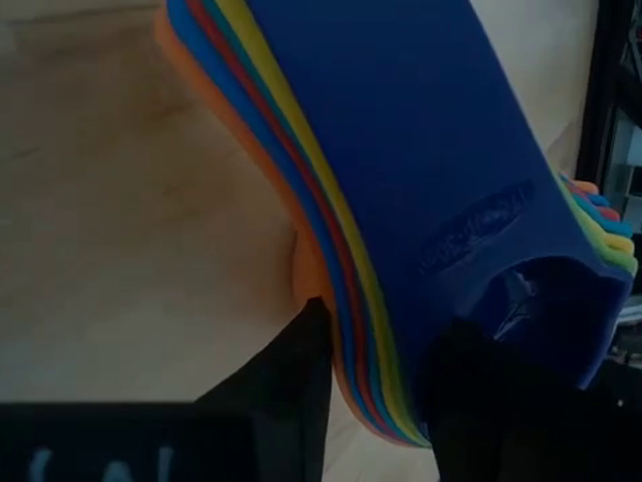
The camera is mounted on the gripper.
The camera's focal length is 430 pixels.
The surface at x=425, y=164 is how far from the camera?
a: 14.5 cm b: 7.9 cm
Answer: b: 7.9 cm
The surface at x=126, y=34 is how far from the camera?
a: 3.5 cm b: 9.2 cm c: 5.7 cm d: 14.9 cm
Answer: b: 9.2 cm
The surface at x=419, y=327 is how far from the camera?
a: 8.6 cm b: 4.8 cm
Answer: a: 8.6 cm
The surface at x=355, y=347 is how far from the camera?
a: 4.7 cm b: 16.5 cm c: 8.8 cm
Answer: c: 8.8 cm
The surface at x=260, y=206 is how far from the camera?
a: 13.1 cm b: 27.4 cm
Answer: a: 13.1 cm
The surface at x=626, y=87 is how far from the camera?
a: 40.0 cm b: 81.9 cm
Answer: a: 40.0 cm
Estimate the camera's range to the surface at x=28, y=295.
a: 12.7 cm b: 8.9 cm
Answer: b: 8.9 cm
